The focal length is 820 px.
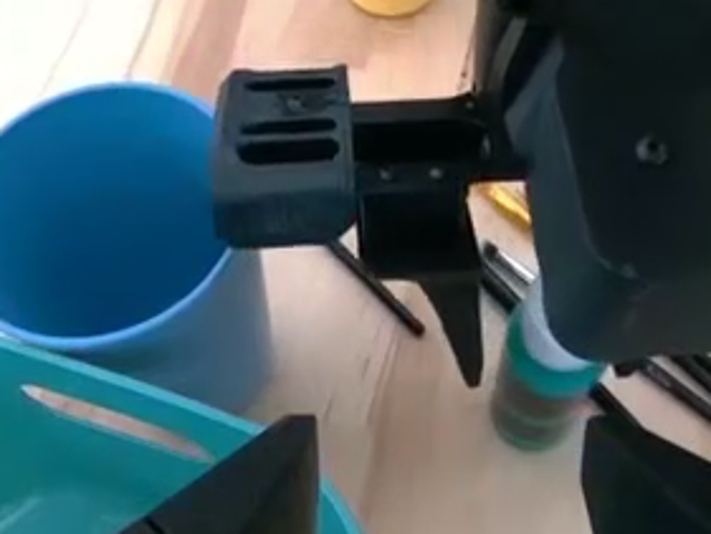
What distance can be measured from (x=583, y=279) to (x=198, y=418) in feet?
0.355

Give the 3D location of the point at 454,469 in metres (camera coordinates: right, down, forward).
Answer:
(0.038, 0.078, 0.309)

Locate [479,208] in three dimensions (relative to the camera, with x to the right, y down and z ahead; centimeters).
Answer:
(5.5, -2.5, 36.3)

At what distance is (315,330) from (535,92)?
19.4cm

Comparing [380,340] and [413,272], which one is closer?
[413,272]

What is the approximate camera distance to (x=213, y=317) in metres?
0.232

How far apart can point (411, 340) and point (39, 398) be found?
14.7cm

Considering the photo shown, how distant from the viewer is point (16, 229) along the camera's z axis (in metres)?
0.262

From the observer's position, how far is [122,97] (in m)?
0.254

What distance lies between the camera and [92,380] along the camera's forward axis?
20.7 centimetres

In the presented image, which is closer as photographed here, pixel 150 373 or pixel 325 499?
pixel 325 499

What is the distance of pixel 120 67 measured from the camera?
41.5 centimetres

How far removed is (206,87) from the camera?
1.331ft

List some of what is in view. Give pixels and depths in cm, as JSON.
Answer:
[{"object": "blue cup", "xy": [84, 221], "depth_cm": 28.7}]

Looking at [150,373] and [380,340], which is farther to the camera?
[380,340]

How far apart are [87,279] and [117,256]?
0.014 meters

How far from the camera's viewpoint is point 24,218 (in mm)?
266

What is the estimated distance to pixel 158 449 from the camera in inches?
10.24
